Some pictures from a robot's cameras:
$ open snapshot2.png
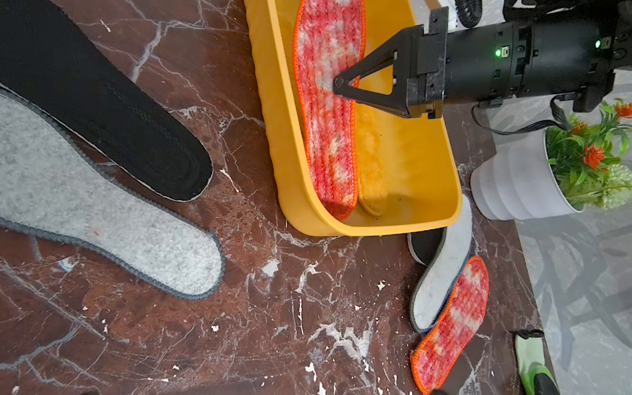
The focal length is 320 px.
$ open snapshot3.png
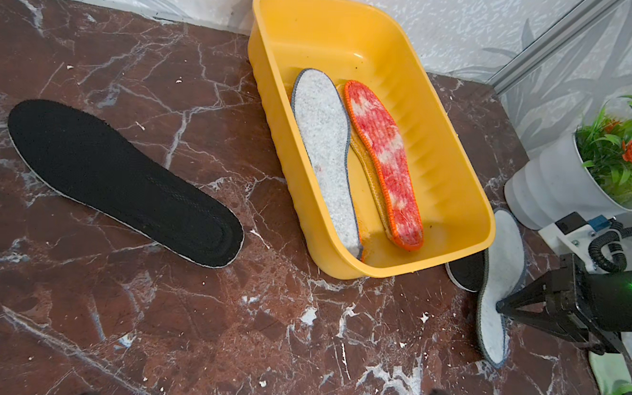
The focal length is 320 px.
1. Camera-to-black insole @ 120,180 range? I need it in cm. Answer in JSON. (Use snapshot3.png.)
{"value_cm": 27.9}
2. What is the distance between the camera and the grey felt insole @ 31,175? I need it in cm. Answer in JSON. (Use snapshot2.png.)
{"value_cm": 19.9}
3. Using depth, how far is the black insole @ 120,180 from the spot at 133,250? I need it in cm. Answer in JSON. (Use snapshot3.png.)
{"value_cm": 6.4}
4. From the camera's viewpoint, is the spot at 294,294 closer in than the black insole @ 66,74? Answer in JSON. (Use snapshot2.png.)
{"value": false}
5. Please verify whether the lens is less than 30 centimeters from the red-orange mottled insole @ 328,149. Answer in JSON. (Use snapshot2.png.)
{"value": false}
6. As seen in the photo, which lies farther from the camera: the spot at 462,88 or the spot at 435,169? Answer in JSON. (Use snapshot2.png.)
{"value": "spot at 435,169"}
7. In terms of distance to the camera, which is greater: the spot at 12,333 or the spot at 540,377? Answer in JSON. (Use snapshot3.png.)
{"value": "spot at 540,377"}
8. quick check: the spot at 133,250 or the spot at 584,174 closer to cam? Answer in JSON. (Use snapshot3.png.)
{"value": "spot at 133,250"}
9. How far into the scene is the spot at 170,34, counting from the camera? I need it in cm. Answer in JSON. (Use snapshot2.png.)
{"value_cm": 31.7}
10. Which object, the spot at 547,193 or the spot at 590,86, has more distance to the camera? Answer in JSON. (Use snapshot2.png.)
{"value": "spot at 547,193"}
